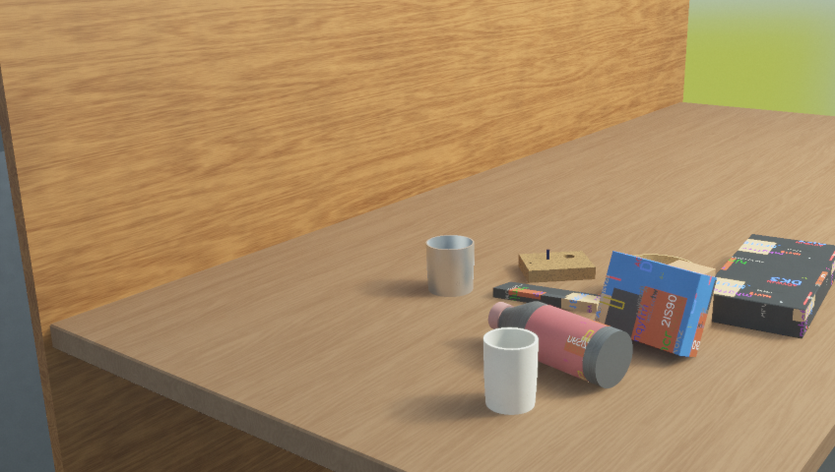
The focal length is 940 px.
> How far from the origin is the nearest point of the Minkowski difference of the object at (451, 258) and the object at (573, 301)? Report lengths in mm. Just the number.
30
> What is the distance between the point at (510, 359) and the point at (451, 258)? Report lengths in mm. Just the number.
293
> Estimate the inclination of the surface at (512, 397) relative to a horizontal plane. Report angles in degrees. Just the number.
87
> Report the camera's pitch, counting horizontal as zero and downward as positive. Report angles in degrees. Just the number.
18
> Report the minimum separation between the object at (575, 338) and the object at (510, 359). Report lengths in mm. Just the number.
41
